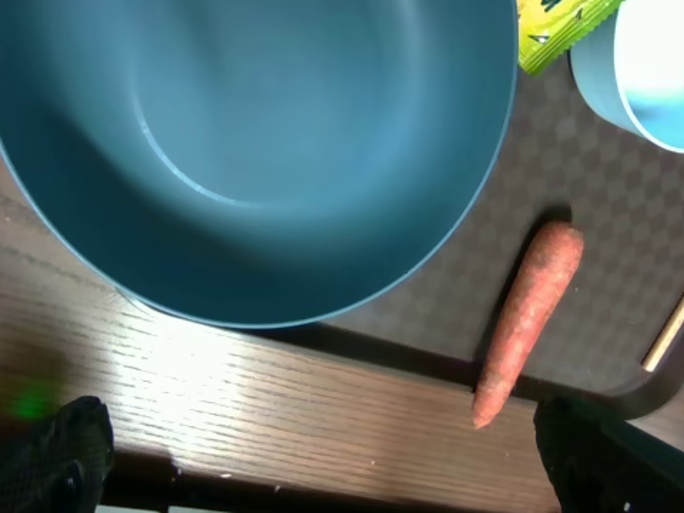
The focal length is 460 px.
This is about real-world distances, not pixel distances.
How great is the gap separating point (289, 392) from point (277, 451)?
4.6cm

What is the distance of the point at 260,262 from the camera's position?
0.225 meters

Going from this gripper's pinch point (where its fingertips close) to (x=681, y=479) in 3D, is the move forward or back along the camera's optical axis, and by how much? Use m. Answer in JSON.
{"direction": "back", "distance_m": 0.033}

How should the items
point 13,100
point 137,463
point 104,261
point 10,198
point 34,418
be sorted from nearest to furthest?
point 13,100 → point 104,261 → point 10,198 → point 34,418 → point 137,463

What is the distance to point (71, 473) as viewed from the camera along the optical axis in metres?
0.080

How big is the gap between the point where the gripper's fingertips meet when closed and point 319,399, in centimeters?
20.6

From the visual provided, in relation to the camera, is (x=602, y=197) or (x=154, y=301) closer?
(x=154, y=301)

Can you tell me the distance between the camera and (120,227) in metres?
0.187

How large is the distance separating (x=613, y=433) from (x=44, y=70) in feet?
0.650

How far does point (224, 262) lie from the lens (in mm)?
218

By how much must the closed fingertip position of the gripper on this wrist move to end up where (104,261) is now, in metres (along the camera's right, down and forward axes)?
(-0.085, -0.032, 0.076)

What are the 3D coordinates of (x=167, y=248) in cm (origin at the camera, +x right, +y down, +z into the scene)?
(-7.8, -0.4, 20.3)

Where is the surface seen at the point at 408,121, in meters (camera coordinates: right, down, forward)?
(0.032, -0.067, 0.230)

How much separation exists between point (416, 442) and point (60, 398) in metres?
0.228

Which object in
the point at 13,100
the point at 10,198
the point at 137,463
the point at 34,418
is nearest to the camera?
the point at 13,100

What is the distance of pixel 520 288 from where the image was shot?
0.909 ft

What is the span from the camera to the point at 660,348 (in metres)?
0.345

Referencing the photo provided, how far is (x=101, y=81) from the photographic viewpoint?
0.183 meters

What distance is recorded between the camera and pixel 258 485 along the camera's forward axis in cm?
30.5

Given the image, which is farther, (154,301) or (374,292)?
(374,292)

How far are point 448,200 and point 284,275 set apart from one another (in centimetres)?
8.6

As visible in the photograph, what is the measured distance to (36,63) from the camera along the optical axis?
0.157 meters

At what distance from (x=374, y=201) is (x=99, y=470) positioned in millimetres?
175

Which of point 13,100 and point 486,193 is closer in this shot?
point 13,100

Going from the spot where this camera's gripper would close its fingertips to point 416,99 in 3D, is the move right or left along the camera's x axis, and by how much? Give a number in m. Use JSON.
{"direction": "right", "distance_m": 0.042}

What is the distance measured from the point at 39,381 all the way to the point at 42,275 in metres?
0.063

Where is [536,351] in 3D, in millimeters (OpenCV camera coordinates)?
(132, 64, 320)
